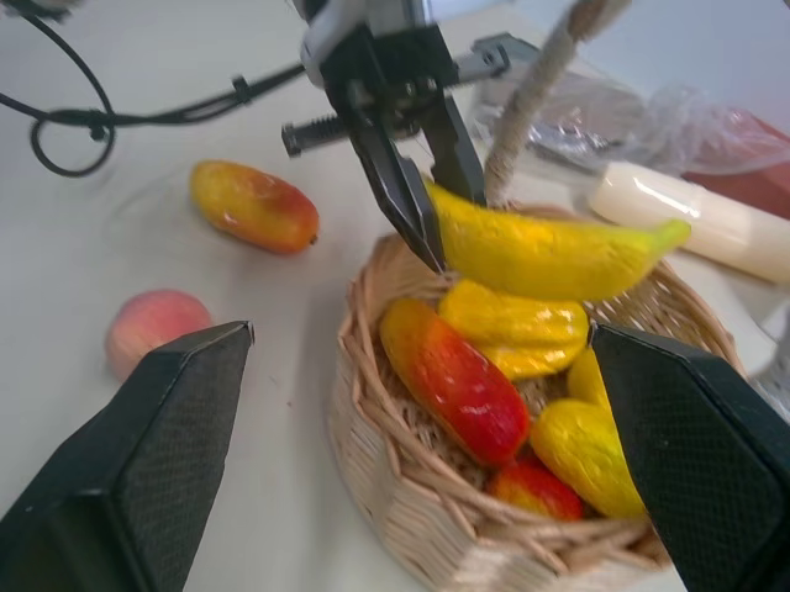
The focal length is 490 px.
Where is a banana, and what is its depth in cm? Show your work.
Pixel: (520, 255)
Edge pixels: (440, 233), (654, 266)
Size in pixels = √((654 - 440)² + (266 - 233)²) = 217 px
Physical size ≈ 8.0 cm
Depth = focal length · physical size / size in pixels = 490 · 8.0 / 217 = 18.1 cm
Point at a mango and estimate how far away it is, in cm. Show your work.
Pixel: (448, 376)
Edge pixels: (385, 313), (520, 448)
Size in pixels = √((520 - 385)² + (448 - 313)²) = 191 px
Physical size ≈ 10.2 cm
Depth = focal length · physical size / size in pixels = 490 · 10.2 / 191 = 26.2 cm
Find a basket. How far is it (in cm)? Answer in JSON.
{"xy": [464, 542], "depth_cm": 17.6}
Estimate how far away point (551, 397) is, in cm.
30.3
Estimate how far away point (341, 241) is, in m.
0.385
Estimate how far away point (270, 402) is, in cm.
28.2
